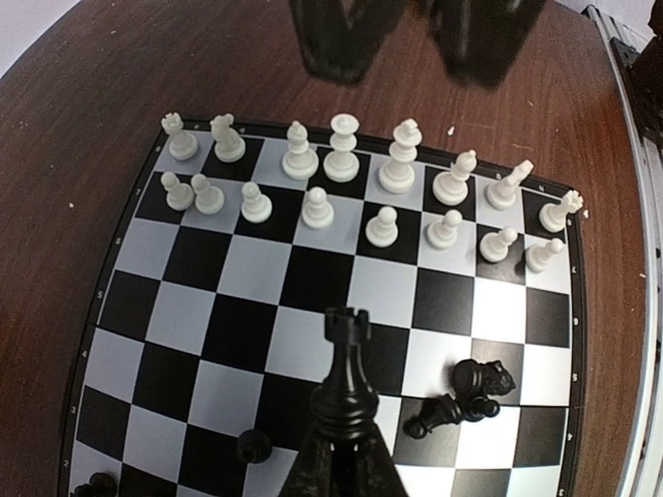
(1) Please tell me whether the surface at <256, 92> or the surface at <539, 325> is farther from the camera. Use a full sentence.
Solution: Depth comparison of the surface at <256, 92> and the surface at <539, 325>: the farther is the surface at <256, 92>.
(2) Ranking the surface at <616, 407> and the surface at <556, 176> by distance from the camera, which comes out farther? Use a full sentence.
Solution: Of the surface at <616, 407> and the surface at <556, 176>, the camera is farther from the surface at <556, 176>.
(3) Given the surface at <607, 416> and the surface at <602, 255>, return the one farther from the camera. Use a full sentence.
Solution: Of the surface at <607, 416> and the surface at <602, 255>, the one farther from the camera is the surface at <602, 255>.
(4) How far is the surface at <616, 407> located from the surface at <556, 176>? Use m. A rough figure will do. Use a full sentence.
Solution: A straight line from the surface at <616, 407> to the surface at <556, 176> would be 0.17 m long.
